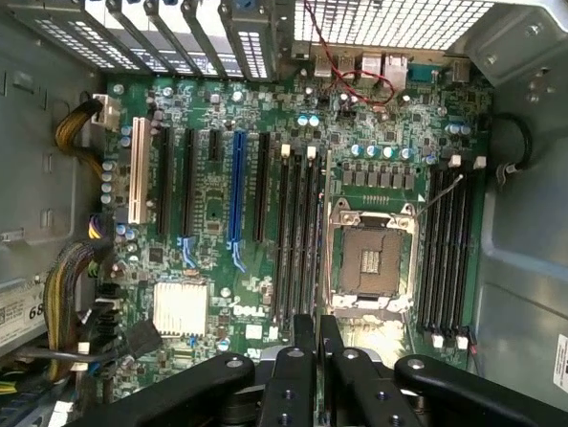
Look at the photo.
From the point at (x=402, y=30), how far is the slot banks at (x=300, y=234)?
Options: 167 mm | 116 mm | 239 mm | 81 mm
167 mm
How far back is the point at (x=210, y=80) relative to the point at (x=402, y=30), as seen by the camera?
Options: 70 mm | 149 mm
70 mm
The slot banks at (x=300, y=234) is how far from the camera?
Options: 153 mm | 316 mm
316 mm
The point at (x=277, y=119) is less than 730 mm from camera, true?
Options: No | Yes
Yes
